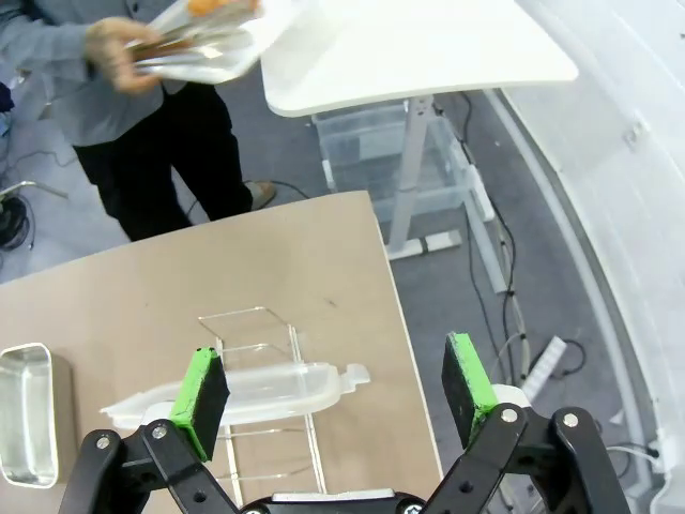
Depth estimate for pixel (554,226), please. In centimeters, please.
Depth: 151.1 centimeters.
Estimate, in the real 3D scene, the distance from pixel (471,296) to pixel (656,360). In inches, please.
About 30.0 inches apart.
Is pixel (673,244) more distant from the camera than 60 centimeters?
Yes
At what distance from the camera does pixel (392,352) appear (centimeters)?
Its depth is about 43.6 centimeters.
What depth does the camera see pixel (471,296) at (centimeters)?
That's 140.3 centimeters.
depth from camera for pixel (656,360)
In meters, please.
It's roughly 1.031 meters from the lens.
